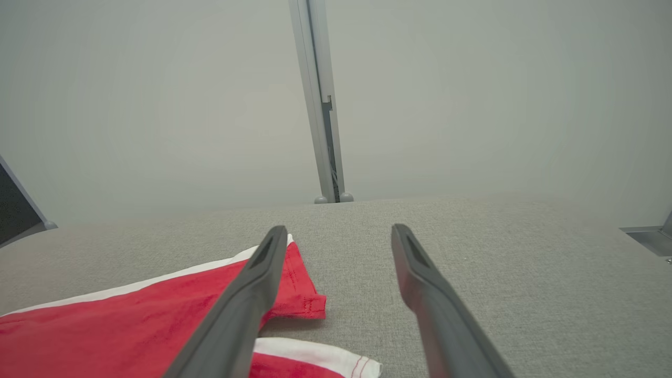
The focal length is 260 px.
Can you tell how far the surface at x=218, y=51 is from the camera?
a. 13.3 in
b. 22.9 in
b
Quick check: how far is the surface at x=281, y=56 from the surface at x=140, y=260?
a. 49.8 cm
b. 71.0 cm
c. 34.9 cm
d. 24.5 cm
a
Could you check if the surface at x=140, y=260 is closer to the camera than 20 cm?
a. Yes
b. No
b
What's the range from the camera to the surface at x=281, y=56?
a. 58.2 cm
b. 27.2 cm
a
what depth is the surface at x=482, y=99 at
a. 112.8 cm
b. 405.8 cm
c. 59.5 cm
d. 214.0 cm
c
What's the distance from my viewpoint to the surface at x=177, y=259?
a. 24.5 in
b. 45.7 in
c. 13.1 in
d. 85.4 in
c
